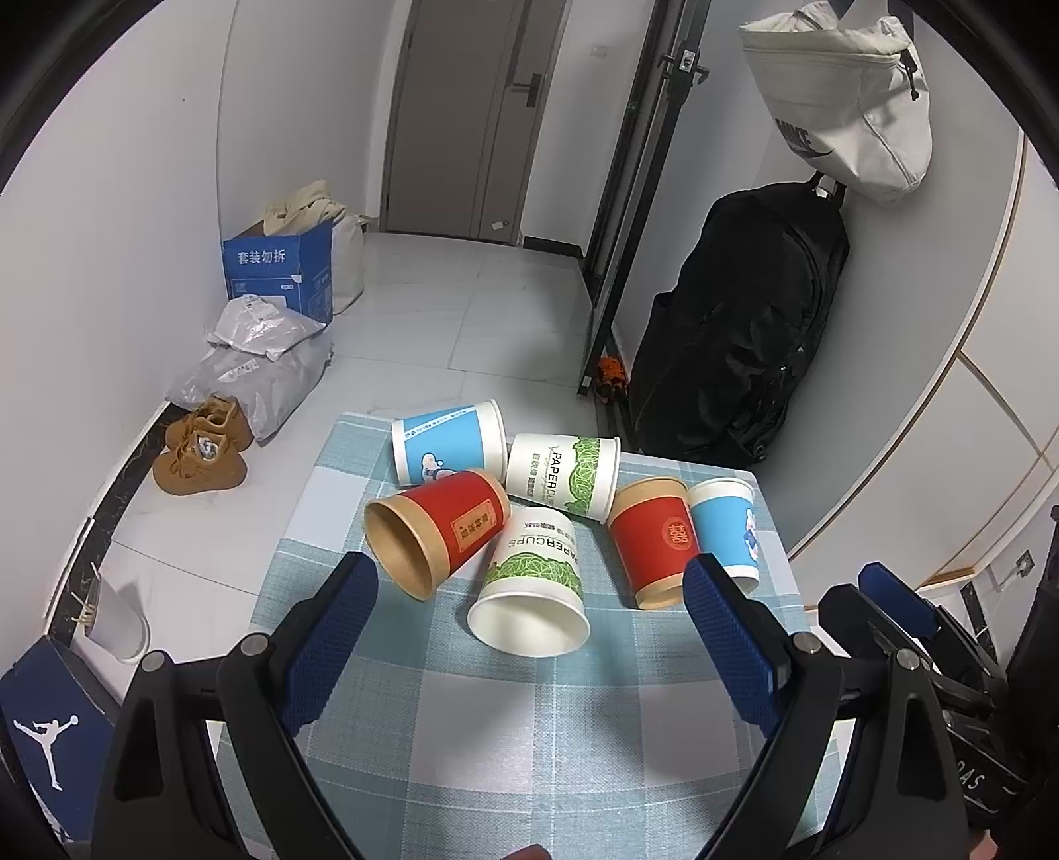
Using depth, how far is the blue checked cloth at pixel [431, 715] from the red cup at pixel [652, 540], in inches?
Around 6.9 in
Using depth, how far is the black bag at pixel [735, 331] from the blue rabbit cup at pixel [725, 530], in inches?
Around 10.1 in
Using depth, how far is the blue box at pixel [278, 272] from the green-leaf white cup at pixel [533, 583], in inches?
Around 43.4 in
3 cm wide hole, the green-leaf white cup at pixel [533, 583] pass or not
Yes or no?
No
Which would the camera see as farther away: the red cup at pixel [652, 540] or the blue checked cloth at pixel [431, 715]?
The red cup
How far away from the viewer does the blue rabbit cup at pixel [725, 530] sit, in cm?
Around 26.7 cm
